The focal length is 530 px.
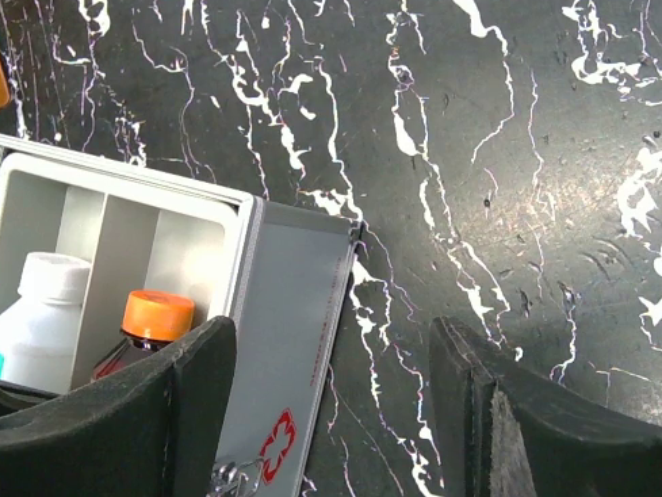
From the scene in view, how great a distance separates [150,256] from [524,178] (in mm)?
195

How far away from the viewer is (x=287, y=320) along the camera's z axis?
0.252 metres

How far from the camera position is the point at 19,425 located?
0.244 feet

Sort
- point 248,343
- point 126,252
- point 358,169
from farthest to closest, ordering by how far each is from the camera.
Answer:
point 358,169 > point 126,252 > point 248,343

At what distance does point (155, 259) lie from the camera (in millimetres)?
269

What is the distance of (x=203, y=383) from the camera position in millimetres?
116

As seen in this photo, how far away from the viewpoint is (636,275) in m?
0.252

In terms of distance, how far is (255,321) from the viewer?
224 millimetres

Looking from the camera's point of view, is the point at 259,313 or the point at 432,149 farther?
the point at 432,149

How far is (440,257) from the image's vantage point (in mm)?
292

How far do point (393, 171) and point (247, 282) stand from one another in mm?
130

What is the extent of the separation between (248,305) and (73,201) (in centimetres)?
14.0

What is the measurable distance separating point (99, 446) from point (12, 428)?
0.014 meters

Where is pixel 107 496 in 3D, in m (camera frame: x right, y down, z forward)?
(-0.029, 0.032, 0.070)

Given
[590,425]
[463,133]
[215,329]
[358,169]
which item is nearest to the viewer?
[590,425]

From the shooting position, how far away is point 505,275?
0.909 feet

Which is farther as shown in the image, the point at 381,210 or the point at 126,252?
the point at 381,210

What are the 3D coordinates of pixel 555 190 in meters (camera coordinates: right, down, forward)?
(0.116, -0.030, 0.269)

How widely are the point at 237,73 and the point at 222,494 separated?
0.828 ft

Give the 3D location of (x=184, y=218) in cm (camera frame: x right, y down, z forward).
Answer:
(-7.1, -1.4, 26.3)

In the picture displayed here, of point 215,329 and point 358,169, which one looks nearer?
point 215,329

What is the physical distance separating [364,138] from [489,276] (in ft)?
0.351

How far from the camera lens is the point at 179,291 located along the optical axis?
0.262 metres
